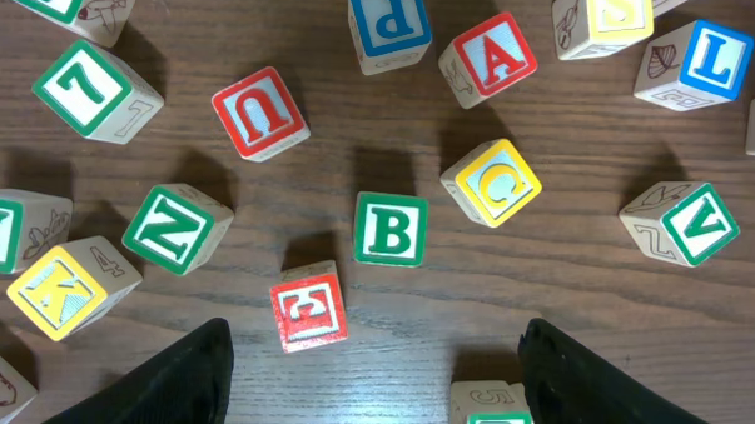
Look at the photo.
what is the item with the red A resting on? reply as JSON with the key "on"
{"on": "wooden surface"}

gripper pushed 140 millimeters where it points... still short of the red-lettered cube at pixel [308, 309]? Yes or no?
no

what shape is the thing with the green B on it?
a cube

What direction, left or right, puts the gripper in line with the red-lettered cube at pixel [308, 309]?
left

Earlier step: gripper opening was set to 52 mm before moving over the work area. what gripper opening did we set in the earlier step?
The gripper opening was set to 52 mm.

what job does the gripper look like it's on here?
picking up or sorting alphabet blocks

